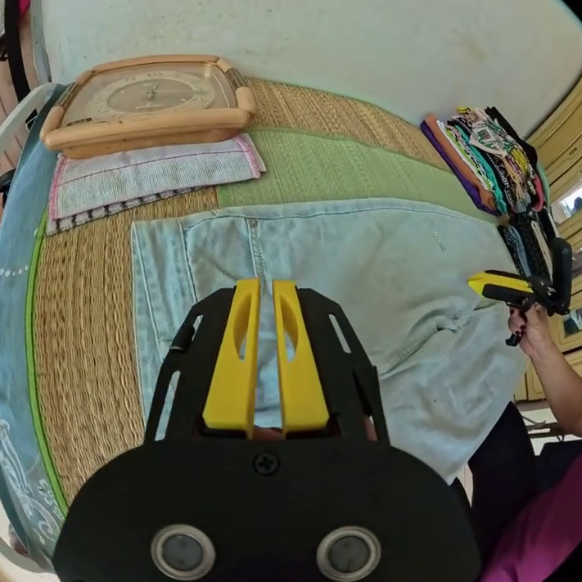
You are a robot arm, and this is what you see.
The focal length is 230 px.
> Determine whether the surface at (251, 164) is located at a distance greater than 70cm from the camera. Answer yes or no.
no
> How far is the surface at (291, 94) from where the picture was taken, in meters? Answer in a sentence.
The distance between the lens and the surface at (291, 94) is 0.702m.
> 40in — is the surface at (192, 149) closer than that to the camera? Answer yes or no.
yes
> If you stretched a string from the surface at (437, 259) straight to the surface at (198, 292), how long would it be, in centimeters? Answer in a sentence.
The distance from the surface at (437, 259) to the surface at (198, 292) is 67.4cm.
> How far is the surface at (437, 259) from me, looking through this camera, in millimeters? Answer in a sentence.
The distance from the camera to the surface at (437, 259) is 634mm.
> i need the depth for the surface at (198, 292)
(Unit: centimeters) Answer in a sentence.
In this image, the depth of the surface at (198, 292) is roughly 32.2cm.
